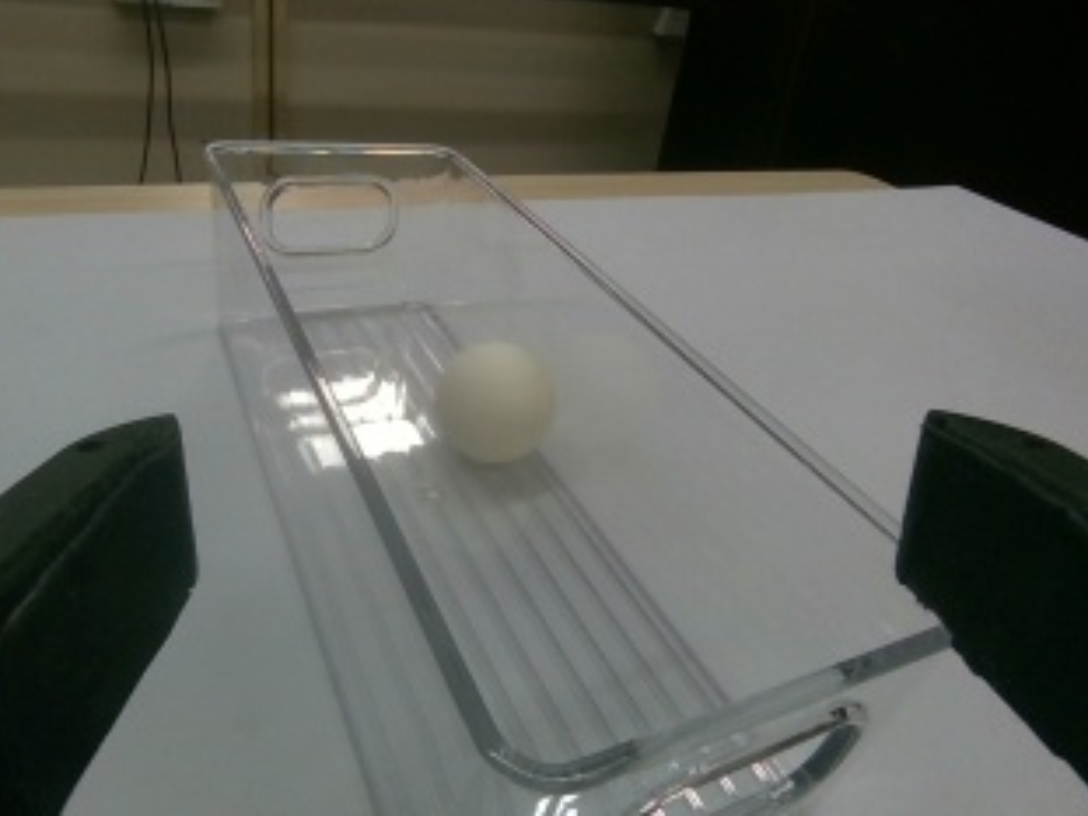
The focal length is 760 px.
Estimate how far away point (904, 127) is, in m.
1.145
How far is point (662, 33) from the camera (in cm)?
174.9
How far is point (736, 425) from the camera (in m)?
0.185
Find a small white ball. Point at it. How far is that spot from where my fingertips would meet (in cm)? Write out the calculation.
Where the fingertips would meet: pixel (533, 446), depth: about 11.4 cm
Small white ball: pixel (498, 393), depth: about 25.2 cm
Ahead = object depth - fingertip depth = 25.2 - 11.4 = 13.8 cm
Right of the fingertips: about 0.0 cm
Down from the fingertips: about -0.8 cm
Distance = sqrt(ahead^2 + right^2 + down^2) = sqrt(13.8^2 + 0.0^2 + (-0.8)^2) = 13.8 cm
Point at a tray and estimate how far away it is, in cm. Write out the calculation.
Position in the image: (620, 621)
Edge pixels: (291, 542), (747, 396)
Size in pixels = sqrt((747 - 291)^2 + (542 - 396)^2) = 479 px
Real size: about 13.5 cm
Distance from the camera = focal length * real size / size in pixels = 760 * 13.5 / 479 = 21.4 cm
